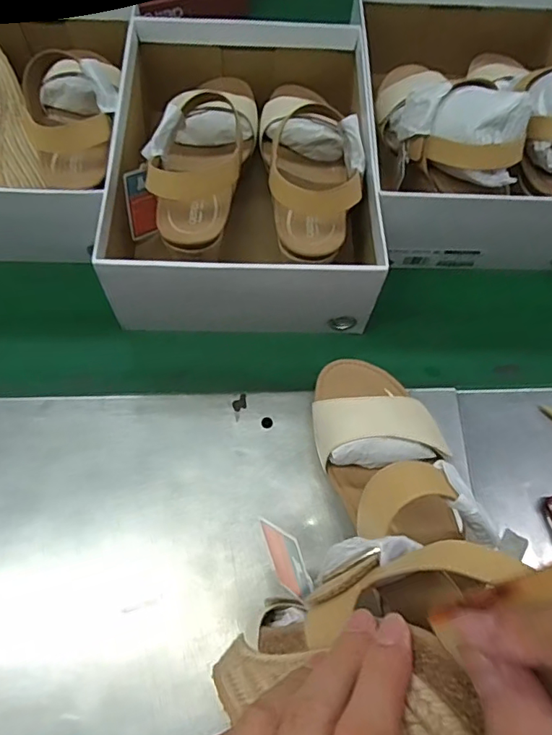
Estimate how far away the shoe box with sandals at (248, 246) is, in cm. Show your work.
Opposite edges: (238, 21), (238, 332)
Actual span ≈ 30.5 cm
Apparent span = 332 − 21 = 311 px
Focal length ≈ 530 px
Depth = focal length × actual span ÷ apparent span = 530 × 30.5 ÷ 311 = 52.0 cm
